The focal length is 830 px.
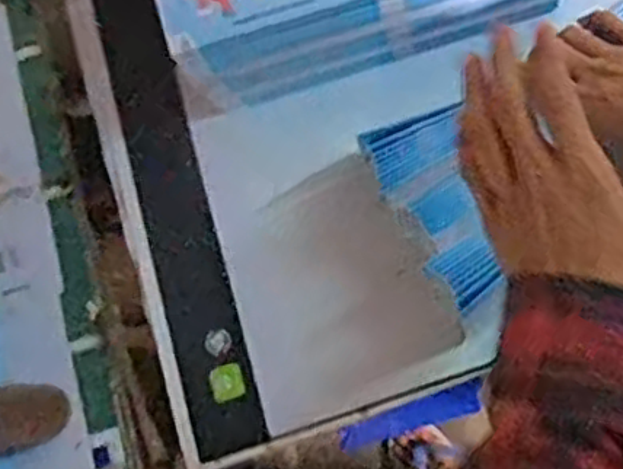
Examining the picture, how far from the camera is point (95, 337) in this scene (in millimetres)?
681

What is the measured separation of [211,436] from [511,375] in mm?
348

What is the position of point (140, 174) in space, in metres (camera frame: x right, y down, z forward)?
(-0.145, -0.054, 0.744)

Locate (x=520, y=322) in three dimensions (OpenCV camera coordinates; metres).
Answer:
(0.103, 0.043, 0.403)

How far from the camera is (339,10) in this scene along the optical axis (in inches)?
23.88

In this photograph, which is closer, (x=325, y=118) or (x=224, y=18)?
(x=224, y=18)

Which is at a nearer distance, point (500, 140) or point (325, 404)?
point (500, 140)

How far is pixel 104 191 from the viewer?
729 millimetres

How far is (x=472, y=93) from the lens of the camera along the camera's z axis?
0.426 m

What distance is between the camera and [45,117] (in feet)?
2.395

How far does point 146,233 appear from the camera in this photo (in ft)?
2.400

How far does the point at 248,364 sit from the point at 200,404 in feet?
0.153

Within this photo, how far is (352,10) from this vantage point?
0.610 m

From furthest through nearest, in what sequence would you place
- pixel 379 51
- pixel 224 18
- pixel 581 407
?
pixel 379 51 > pixel 224 18 > pixel 581 407

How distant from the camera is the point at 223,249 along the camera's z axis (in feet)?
2.345

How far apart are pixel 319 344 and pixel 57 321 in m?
0.204

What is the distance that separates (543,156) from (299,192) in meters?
0.345

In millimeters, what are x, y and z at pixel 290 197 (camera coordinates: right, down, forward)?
(-17, -32, 717)

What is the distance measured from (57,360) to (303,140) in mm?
253

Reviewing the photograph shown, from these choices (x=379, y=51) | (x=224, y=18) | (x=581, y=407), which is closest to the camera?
(x=581, y=407)

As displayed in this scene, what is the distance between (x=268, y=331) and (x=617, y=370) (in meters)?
0.377

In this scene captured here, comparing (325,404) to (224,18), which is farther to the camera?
(325,404)

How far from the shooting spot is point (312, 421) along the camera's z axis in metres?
0.688
